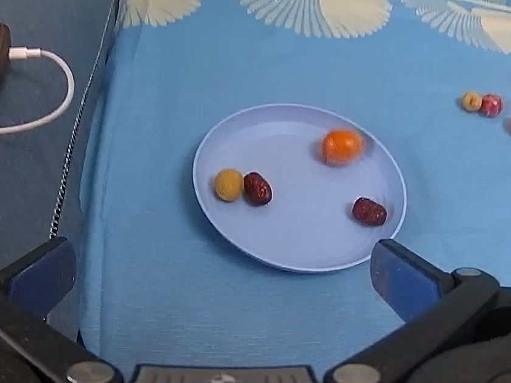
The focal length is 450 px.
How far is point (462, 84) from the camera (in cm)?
56.8
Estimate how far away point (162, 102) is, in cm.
49.7
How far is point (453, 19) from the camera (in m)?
0.694
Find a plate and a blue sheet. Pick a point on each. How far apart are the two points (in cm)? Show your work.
Plate: pixel (307, 230), depth ≈ 38.7 cm
Blue sheet: pixel (169, 293), depth ≈ 33.3 cm
Difference in the image plane ≈ 12.1 cm
Depth difference = 38.7 − 33.3 = 5.4 cm
Distance = √(difference in the image plane² + depth difference²) = √(12.1² + 5.4²) = 13.3 cm
